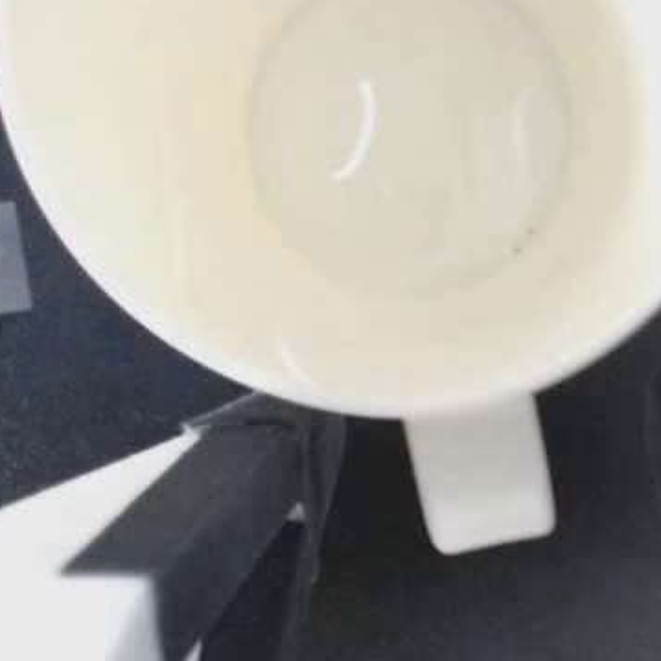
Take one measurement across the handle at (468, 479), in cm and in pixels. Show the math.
Real size ≈ 1.7 cm
Edges: (419, 490), (547, 464)
Size in pixels = √((547 - 419)² + (490 - 464)²) = 131 px
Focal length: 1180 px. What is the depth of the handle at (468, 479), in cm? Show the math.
Depth = focal length · real size / size in pixels = 1180 · 1.7 / 131 = 15.3 cm
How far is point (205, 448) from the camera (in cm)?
9.7
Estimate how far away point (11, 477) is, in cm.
20.6
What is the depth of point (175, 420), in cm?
20.6
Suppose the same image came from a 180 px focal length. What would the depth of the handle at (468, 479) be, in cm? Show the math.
Depth = focal length · real size / size in pixels = 180 · 1.7 / 131 = 2.3 cm
